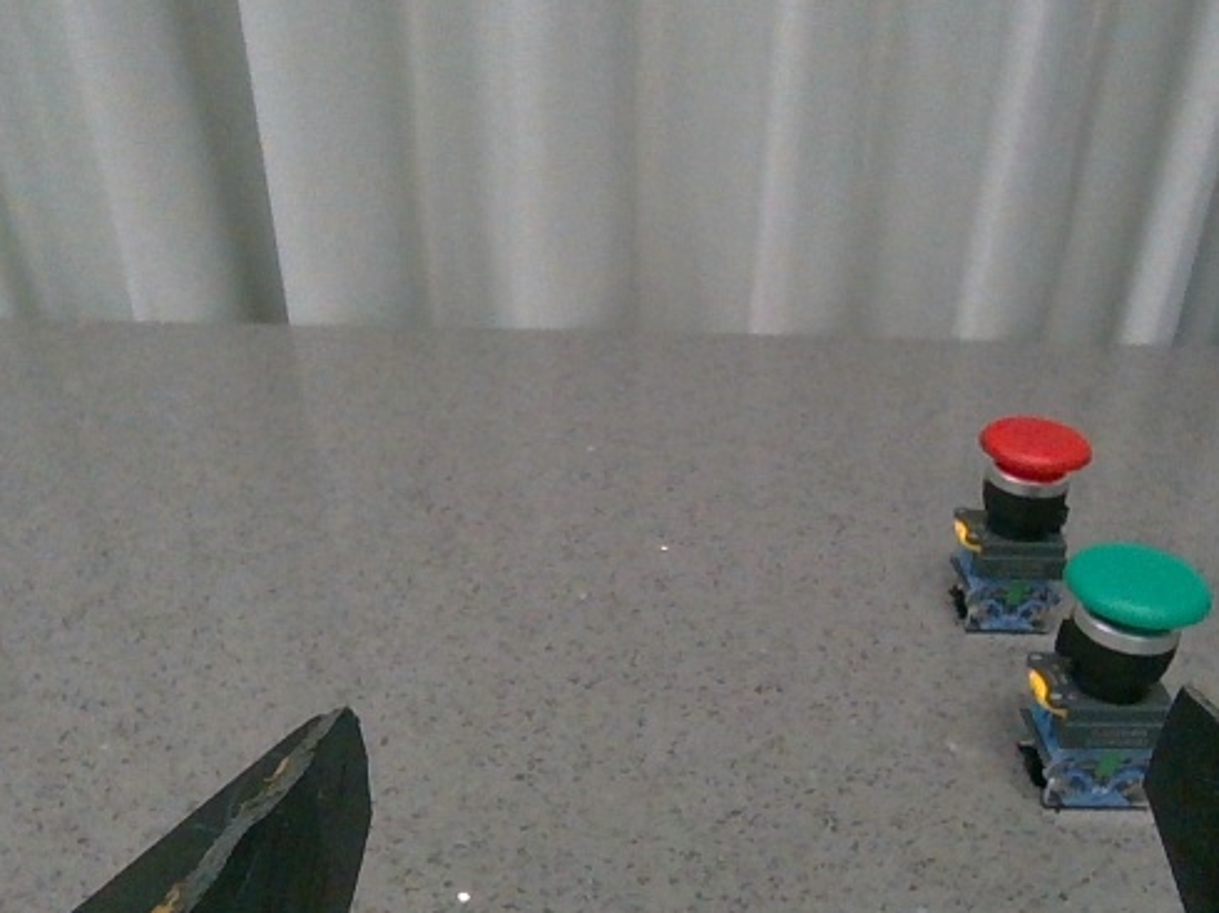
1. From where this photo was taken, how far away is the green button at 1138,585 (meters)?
0.265
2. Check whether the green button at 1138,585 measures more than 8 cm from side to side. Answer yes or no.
No
